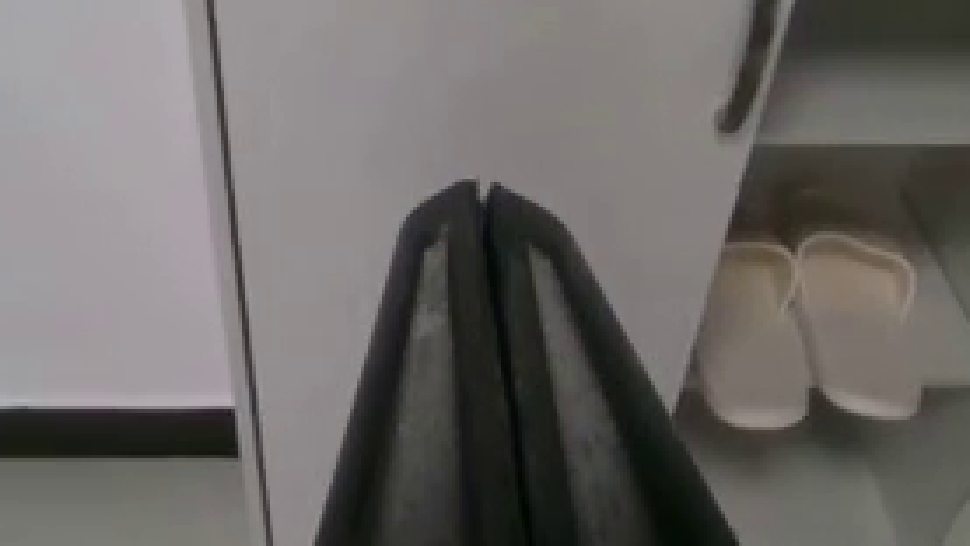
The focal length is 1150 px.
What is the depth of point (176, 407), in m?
1.012
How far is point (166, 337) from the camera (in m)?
0.955
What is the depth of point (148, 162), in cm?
82.3
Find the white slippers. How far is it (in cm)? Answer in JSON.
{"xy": [824, 316], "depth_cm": 73.6}
